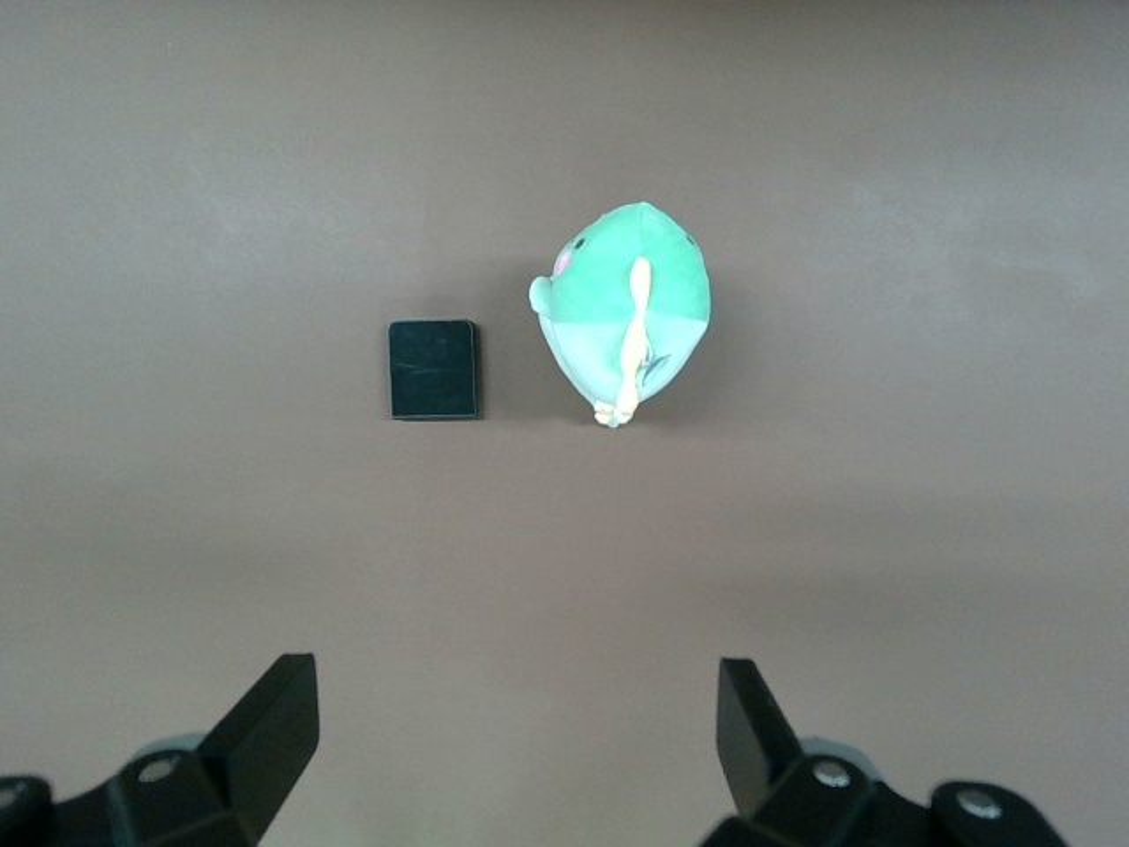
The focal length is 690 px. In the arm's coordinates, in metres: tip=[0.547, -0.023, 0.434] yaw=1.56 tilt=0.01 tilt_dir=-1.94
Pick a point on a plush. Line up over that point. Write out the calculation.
Plush: at (621, 307)
Where the gripper would land: (555, 437)
Offset right in the picture ~ 0.043 m
Offset up in the picture ~ 0.101 m
Picture right, in the arm's axes = (cos(yaw), sin(yaw)) = (cos(1.56), sin(1.56)) = (0.011, 1.000)
Picture up, in the arm's axes = (-sin(yaw), cos(yaw)) = (-1.000, 0.011)
Move = offset right * picture right + offset up * picture up = 0.043 * (0.011, 1.000) + 0.101 * (-1.000, 0.011) = (-0.101, 0.044) m
New position = tip + move = (0.547, -0.023) + (-0.101, 0.044) = (0.446, 0.021) m
Distance to move = sqrt((-0.101)**2 + 0.044**2) = 0.110 m
Lined up before moving (within 0.02 m)? 0.110 >= 0.02, so no
